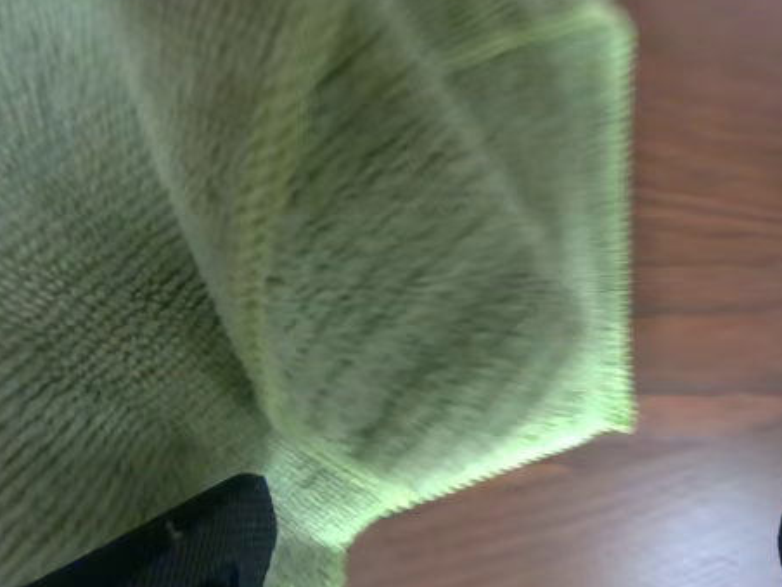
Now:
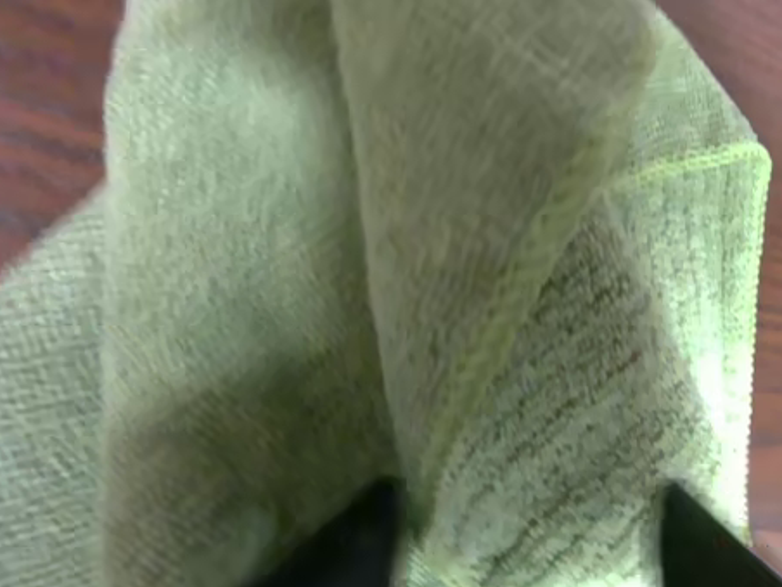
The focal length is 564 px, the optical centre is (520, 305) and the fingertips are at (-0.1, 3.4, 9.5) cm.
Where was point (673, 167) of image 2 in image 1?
[519, 38]
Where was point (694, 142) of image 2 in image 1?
[537, 10]
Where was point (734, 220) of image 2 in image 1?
[597, 94]
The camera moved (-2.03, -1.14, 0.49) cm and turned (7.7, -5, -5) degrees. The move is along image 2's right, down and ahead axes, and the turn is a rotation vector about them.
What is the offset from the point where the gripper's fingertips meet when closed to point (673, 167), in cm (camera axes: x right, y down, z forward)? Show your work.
Match in image 1: (519, 38)
Lens distortion: small
Without the rotation = (519, 38) rotated by (-7.7, 5, 5) degrees = (586, 128)
Shift in x = 586 − 673 = -87 px
Pixels from centre = 586 − 520 = 66 px
Depth = (focal length × move right − pixels from centre × move ahead) / shift = (564 × (-2.03) − 66 × 0.49) / (-87) = (-1144.92 − 32.34) / (-87) = -1177.26 / (-87) = 13.5 cm
Right of the camera = (x − centre x) × depth / focal length = (673 − 520) × 13.5 / 564 = 3.7 cm
Down from the camera = (y − centre y) × depth / focal length = (167 − 305) × 13.5 / 564 = -3.3 cm
From the fingertips = (right, down, depth) − fingertips = (3.7, -3.3, 13.5) − (-0.1, 3.4, 9.5) = (3.8, -6.7, 4.0) cm
Between the fingers? no
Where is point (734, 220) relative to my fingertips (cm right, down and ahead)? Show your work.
Match in image 1: (597, 94)
Lens distortion: small
Without the rotation = (597, 94) rotated by (-7.7, 5, 5) degrees = (658, 183)
Shift in x = 658 − 734 = -76 px
Pixels from centre = 658 − 520 = 138 px
Depth = (focal length × move right − pixels from centre × move ahead) / shift = (564 × (-2.03) − 138 × 0.49) / (-76) = (-1144.92 − 67.62) / (-76) = -1212.54 / (-76) = 16.0 cm
Right of the camera = (x − centre x) × depth / focal length = (734 − 520) × 16.0 / 564 = 6.1 cm
Down from the camera = (y − centre y) × depth / focal length = (220 − 305) × 16.0 / 564 = -2.4 cm
From the fingertips = (right, down, depth) − fingertips = (6.1, -2.4, 16.0) − (-0.1, 3.4, 9.5) = (6.2, -5.8, 6.5) cm
Between the fingers? no
